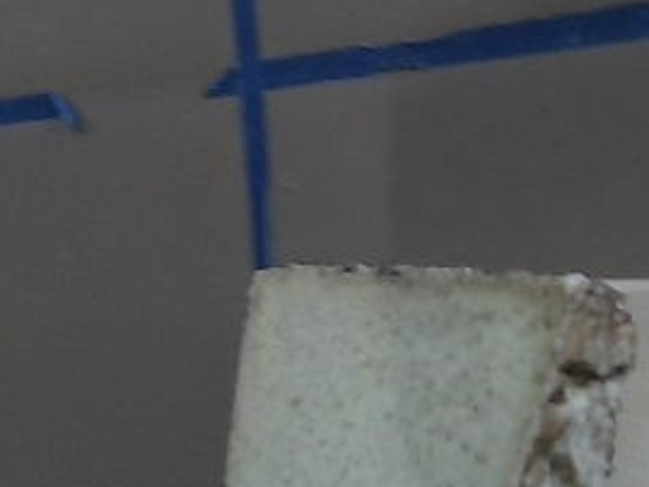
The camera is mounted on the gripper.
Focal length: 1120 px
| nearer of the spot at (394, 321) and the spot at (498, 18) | The spot at (394, 321). |
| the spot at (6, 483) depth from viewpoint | 452 mm. |
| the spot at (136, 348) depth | 409 mm. |
